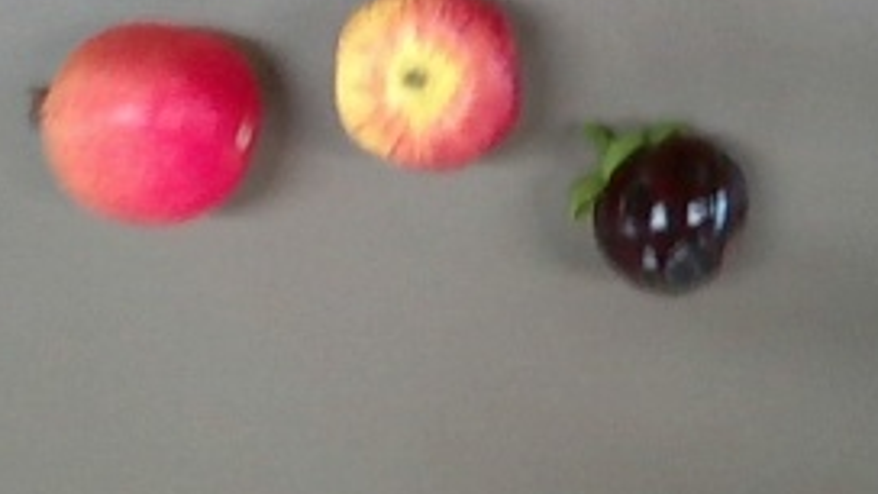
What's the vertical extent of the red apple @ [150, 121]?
2.7 inches
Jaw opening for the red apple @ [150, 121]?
3.1 inches
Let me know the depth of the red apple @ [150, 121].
17.5 inches
